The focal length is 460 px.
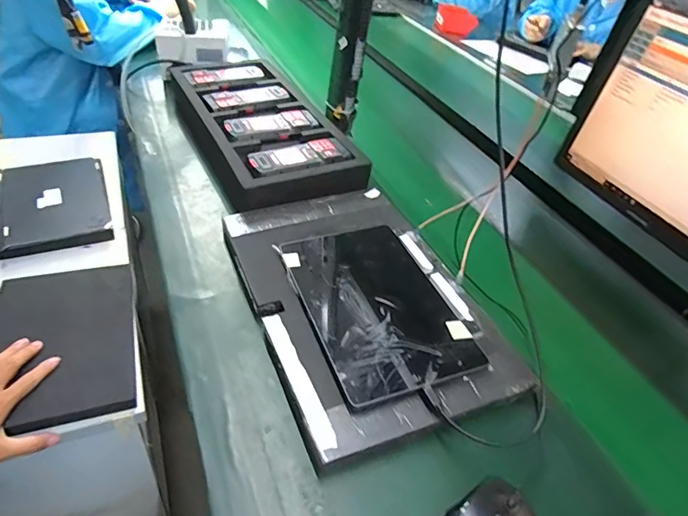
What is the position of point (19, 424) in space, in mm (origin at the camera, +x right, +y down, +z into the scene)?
(-379, 194, 515)

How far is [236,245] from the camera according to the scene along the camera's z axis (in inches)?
24.53

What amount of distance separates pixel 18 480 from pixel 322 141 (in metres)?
0.65

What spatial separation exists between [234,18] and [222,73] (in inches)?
18.79

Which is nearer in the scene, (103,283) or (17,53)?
(103,283)

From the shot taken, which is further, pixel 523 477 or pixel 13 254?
pixel 13 254

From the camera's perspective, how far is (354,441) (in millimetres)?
441

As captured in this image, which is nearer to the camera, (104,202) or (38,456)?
(38,456)

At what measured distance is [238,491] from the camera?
0.42 metres

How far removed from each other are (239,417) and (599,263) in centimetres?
64.2

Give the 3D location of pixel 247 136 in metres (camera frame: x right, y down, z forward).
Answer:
(-0.164, -0.205, 0.767)

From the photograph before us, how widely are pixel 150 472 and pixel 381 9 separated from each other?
5.260ft

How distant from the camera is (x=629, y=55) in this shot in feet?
2.32

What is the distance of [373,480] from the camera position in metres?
0.45

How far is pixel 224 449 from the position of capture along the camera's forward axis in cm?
44.4

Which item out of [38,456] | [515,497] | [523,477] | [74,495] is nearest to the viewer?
[515,497]

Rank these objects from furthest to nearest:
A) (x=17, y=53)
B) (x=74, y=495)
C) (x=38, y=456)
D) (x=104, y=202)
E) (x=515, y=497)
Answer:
(x=17, y=53), (x=104, y=202), (x=74, y=495), (x=38, y=456), (x=515, y=497)

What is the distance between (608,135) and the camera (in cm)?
75.4

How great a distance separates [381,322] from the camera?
1.752 feet

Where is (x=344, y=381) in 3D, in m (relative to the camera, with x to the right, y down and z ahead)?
(-0.001, 0.127, 0.473)

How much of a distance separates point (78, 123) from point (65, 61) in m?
0.17

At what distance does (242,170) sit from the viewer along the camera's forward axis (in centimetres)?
68.9

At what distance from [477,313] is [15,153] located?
98.9cm
